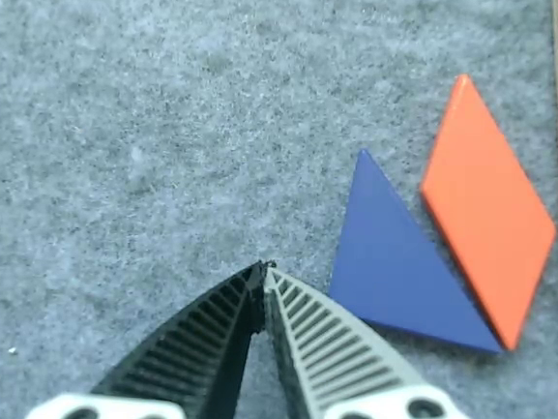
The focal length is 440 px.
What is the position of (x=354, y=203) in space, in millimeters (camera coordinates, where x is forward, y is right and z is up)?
(120, 21, 2)

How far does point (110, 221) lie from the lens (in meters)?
0.139

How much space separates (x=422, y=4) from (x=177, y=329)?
0.370 feet

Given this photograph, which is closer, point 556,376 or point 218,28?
point 556,376

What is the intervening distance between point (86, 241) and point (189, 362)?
2.75 inches

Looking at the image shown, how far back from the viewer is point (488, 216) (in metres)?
0.114

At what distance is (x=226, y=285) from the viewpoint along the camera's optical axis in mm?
114

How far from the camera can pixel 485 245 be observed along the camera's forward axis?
11.4cm

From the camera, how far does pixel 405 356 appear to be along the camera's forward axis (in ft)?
0.406

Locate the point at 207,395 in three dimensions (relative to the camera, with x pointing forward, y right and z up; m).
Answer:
(0.081, -0.013, -0.034)

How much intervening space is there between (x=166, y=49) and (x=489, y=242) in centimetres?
11.1

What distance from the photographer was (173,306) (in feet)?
0.443

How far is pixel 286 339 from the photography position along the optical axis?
95mm

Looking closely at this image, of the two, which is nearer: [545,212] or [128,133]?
[545,212]

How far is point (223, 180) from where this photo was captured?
0.443ft

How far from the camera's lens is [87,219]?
0.461 ft

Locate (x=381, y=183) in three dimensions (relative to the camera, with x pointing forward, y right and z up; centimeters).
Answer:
(11.9, 2.8, 0.7)

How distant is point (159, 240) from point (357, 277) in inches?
2.45

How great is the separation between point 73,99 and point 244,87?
5.7cm

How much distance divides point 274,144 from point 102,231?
0.202 ft

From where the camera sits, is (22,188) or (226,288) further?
(22,188)
